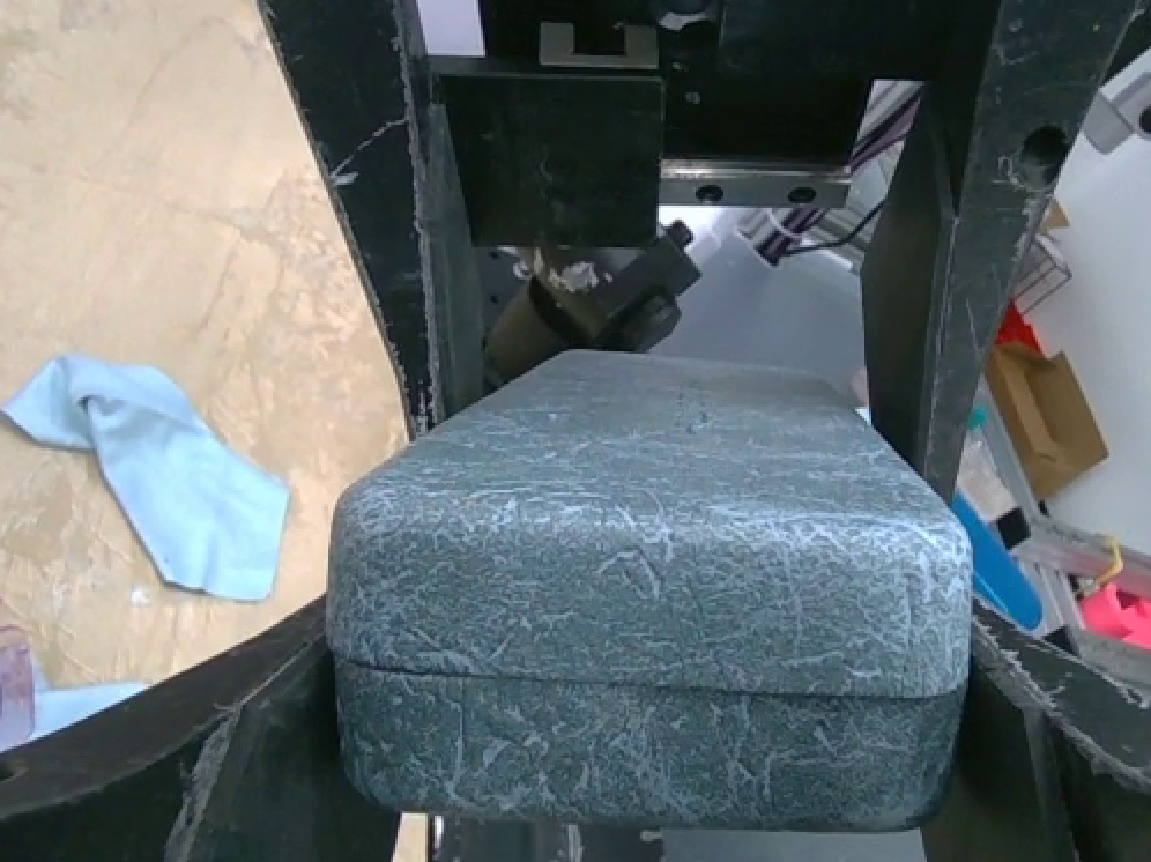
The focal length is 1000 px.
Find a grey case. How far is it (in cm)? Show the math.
Position in the image: (652, 560)
Edges: (332, 574), (969, 607)
Apparent span = √((969 - 332)² + (607 - 574)²) = 638 px
Actual span ≈ 6.2 cm
Depth = focal length × actual span / apparent span = 1000 × 6.2 / 638 = 9.7 cm
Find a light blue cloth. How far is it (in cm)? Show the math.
Position in the image: (204, 504)
Edges: (56, 359), (272, 581)
Apparent span = √((272 - 56)² + (581 - 359)²) = 310 px
Actual span ≈ 12.6 cm
Depth = focal length × actual span / apparent span = 1000 × 12.6 / 310 = 40.6 cm
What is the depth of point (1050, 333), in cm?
301.7
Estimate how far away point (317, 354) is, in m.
0.510
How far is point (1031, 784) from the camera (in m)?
0.081
